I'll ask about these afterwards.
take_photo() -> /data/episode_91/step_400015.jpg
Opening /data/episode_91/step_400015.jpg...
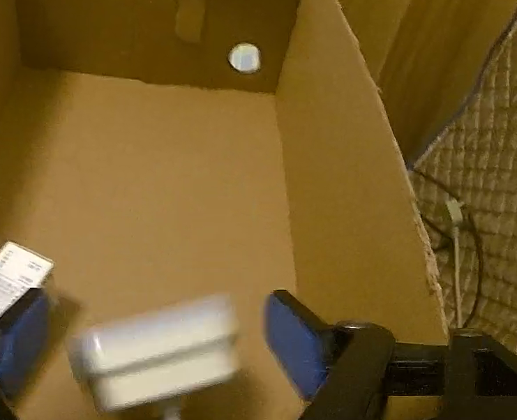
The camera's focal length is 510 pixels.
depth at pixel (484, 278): 677 millimetres
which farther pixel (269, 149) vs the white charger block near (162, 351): pixel (269, 149)
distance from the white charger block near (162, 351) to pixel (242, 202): 219 millimetres
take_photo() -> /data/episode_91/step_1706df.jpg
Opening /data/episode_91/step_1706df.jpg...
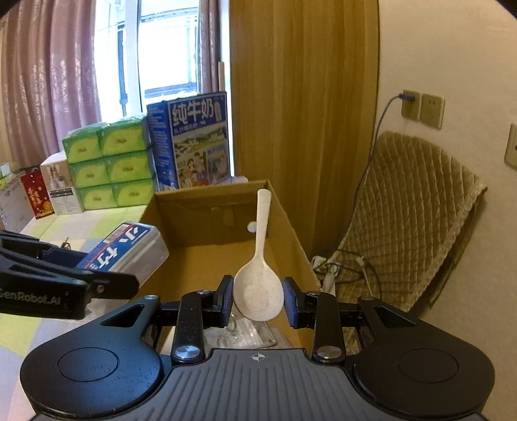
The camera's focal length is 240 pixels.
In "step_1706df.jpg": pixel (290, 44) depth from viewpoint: 574 millimetres
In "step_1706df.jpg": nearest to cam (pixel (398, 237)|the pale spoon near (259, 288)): the pale spoon near (259, 288)
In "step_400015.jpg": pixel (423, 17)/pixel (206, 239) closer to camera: pixel (206, 239)
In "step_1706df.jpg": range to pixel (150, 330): 69 millimetres
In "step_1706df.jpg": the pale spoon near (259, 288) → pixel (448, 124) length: 636 millimetres
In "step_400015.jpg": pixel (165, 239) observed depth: 312 millimetres
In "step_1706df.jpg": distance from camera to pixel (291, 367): 52 millimetres
